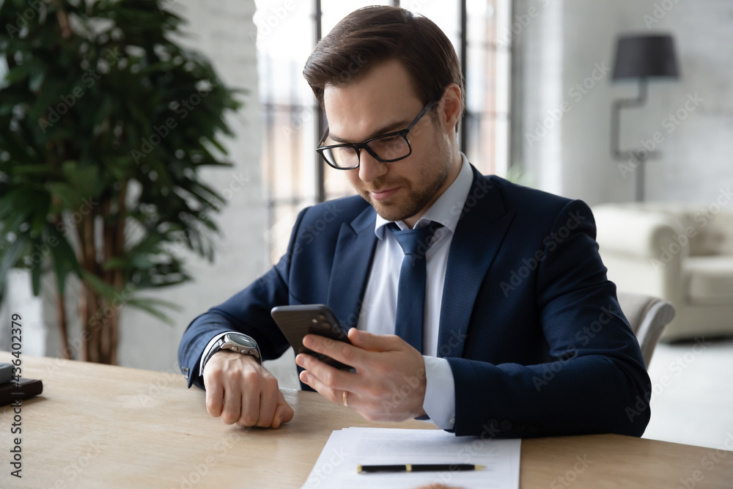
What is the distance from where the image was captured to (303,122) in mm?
3949

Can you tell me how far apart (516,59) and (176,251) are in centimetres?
400

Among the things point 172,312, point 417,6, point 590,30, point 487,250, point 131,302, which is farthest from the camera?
point 590,30

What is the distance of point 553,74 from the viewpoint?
5699mm

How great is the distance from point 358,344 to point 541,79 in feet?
17.5

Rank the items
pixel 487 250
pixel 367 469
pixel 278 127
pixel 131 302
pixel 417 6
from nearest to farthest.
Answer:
pixel 367 469 < pixel 487 250 < pixel 131 302 < pixel 278 127 < pixel 417 6

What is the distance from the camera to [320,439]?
1.03 m

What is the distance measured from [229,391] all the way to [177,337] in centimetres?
212

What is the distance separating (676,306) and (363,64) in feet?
11.8

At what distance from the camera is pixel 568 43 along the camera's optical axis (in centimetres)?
570

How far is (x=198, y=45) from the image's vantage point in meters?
3.11

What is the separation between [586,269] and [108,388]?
945mm

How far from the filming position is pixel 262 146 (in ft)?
11.3

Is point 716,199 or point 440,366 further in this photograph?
point 716,199

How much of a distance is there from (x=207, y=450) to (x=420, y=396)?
0.33 m

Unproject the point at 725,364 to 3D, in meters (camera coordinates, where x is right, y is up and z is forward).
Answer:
(2.13, -0.71, 3.94)

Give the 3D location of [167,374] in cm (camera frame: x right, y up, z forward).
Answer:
(-41, -27, 137)

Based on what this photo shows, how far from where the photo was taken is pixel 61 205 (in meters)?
2.01

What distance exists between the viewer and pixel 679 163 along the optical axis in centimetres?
617

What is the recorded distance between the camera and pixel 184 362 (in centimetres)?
132

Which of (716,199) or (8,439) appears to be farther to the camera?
(716,199)

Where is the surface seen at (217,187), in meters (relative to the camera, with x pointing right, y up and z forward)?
(-0.72, 0.28, 3.23)

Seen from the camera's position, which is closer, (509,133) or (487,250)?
(487,250)
